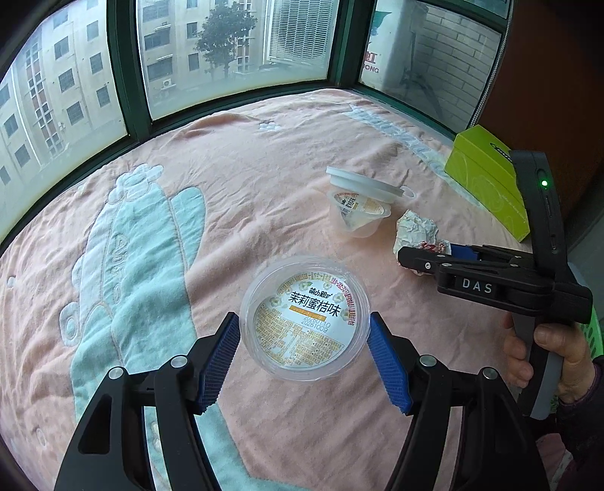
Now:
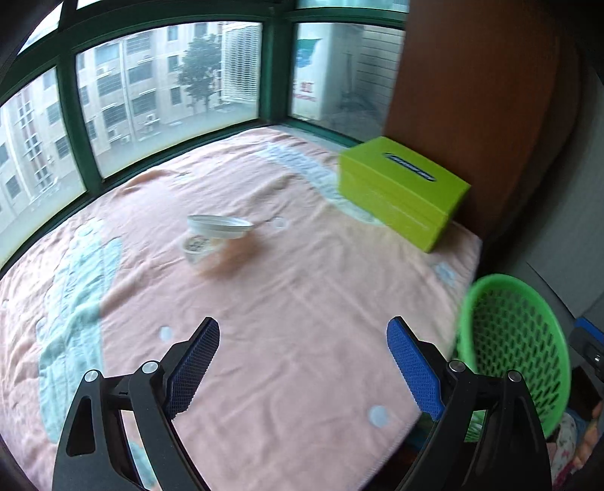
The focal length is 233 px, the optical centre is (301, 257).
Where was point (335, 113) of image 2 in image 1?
[396, 88]
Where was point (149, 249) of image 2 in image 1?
[256, 204]
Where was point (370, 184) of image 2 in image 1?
[483, 171]
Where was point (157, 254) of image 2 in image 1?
[274, 212]
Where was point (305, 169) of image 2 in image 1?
[404, 139]
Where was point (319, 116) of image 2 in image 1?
[382, 88]
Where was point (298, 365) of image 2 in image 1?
[467, 345]
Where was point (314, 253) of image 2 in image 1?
[451, 230]
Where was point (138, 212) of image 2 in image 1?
[219, 158]
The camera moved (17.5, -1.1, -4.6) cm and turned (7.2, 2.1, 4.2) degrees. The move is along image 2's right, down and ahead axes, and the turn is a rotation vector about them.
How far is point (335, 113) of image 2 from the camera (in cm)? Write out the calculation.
In image 1: (396, 88)
Lens distortion: too large to triangulate
Estimated depth: about 91.2 cm
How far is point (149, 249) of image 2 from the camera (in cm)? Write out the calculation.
In image 1: (256, 204)
Lens distortion: too large to triangulate
Estimated depth: about 31.2 cm
